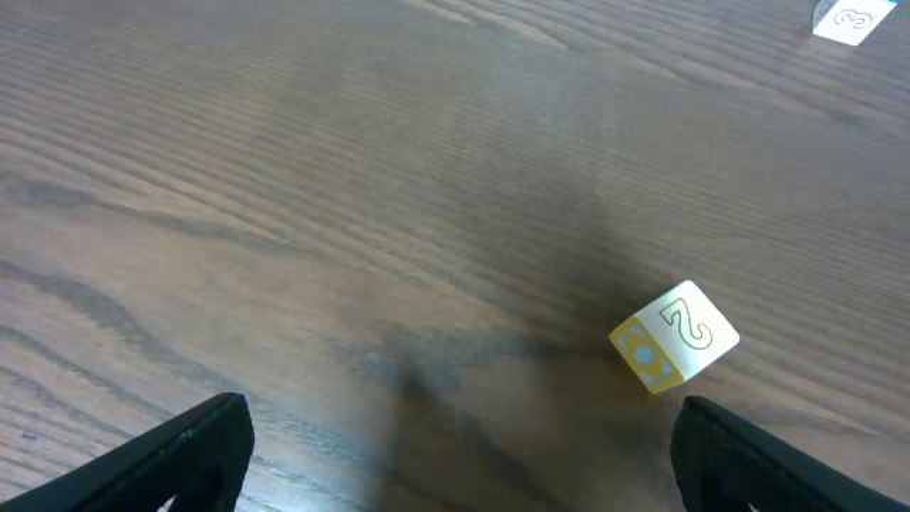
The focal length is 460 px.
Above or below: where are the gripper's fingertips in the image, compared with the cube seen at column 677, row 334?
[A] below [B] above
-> A
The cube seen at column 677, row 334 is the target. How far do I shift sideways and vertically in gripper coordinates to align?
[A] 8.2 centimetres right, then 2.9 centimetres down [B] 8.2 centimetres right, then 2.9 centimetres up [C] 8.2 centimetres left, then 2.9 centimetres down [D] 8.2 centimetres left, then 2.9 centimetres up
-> A
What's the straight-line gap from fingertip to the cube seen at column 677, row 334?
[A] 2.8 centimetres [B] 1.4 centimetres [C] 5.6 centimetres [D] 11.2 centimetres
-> D
